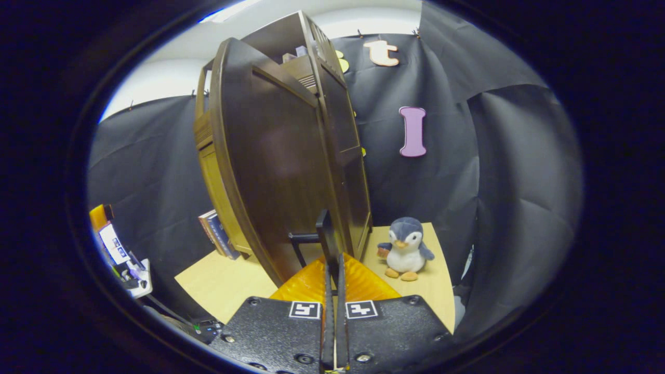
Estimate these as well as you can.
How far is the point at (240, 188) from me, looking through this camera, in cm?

9.4

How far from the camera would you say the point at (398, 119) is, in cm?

73.4

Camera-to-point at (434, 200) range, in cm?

81.5

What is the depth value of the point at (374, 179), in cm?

86.6

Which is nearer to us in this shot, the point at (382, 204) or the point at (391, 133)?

point at (391, 133)

